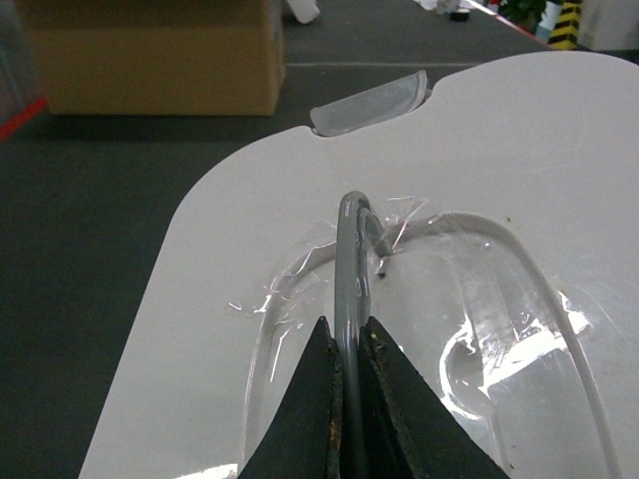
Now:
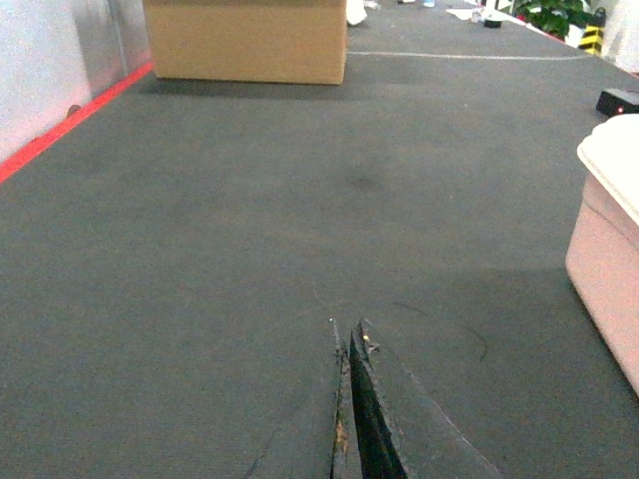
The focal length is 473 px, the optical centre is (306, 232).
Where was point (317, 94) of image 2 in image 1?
[240, 133]
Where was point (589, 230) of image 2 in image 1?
hidden
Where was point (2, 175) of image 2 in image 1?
out of view
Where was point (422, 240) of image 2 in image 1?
hidden
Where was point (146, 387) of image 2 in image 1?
out of view
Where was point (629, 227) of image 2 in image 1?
out of view
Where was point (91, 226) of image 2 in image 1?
out of view
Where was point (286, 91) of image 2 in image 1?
[203, 129]
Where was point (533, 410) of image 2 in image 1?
out of view
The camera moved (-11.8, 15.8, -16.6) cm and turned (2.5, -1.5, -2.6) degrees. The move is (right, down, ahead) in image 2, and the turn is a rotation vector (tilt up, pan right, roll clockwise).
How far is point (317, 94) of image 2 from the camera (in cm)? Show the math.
Same point in image 1: (240, 133)
Lens distortion: small
Corrected for the turn = (240, 133) rotated by (-2.5, 1.5, 2.6) degrees = (257, 152)
Shift in x = 257 - 317 = -60 px
Pixels from centre = 257 - 306 = -49 px
Depth = (focal length * move right - pixels from centre * move ahead) / shift = (473 * (-11.8) - (-49) * (-16.6)) / (-60) = (-5581.4 - 813.4) / (-60) = -6394.8 / (-60) = 106.6 cm
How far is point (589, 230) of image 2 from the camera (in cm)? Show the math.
Same point in image 1: hidden, so can't triangulate
Estimated depth ≈ 43.1 cm
